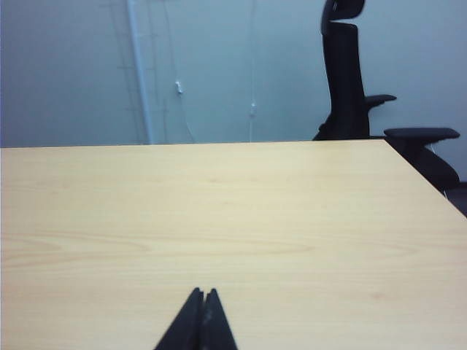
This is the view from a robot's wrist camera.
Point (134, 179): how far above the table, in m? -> approximately 0.000 m
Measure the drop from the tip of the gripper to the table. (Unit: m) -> approximately 0.177 m
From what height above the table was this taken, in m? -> approximately 0.250 m
